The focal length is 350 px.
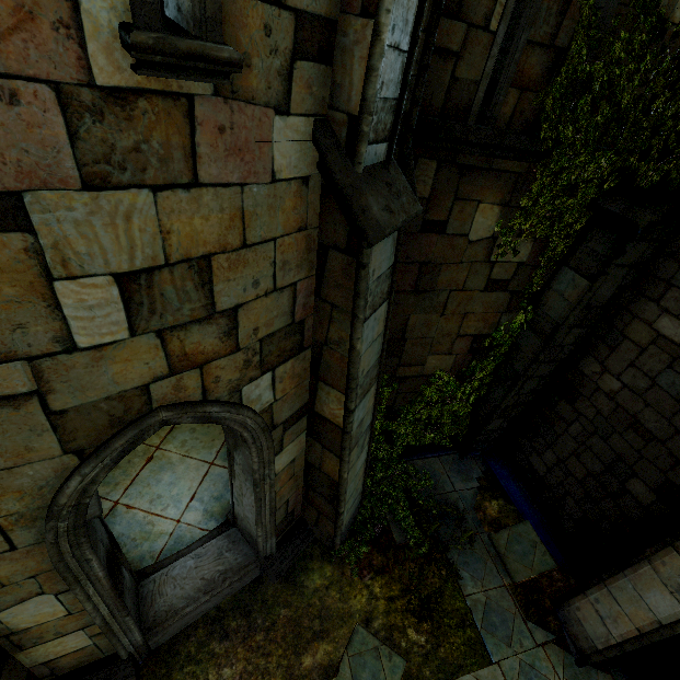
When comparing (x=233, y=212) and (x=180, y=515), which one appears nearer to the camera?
(x=233, y=212)

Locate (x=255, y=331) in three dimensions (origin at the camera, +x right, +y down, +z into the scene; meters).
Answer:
(-0.72, -0.08, 3.01)

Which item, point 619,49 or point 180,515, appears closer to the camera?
point 619,49

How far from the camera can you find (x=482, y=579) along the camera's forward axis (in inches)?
225

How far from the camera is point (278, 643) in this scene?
195 inches

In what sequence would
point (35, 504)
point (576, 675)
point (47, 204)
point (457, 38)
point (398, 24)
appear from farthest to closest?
point (576, 675)
point (457, 38)
point (35, 504)
point (398, 24)
point (47, 204)

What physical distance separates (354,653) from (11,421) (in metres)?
5.04

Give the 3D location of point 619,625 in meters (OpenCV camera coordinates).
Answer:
(3.69, 3.77, 4.61)

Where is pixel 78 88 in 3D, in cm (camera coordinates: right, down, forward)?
(-115, -110, 154)

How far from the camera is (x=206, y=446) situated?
274 inches

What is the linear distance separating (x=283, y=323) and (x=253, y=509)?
2.82 m

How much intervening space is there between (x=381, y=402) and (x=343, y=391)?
290cm

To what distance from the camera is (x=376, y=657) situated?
15.5 feet

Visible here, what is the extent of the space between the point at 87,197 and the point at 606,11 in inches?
216

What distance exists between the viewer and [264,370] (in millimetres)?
3350

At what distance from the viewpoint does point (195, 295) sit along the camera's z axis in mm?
2413

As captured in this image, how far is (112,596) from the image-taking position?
3.52m

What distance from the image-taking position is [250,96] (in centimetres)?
206

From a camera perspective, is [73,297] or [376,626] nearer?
[73,297]

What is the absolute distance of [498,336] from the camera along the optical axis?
632cm

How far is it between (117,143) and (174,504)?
5986 millimetres

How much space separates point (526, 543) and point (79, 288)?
23.8 ft

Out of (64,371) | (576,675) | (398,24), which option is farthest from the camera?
(576,675)
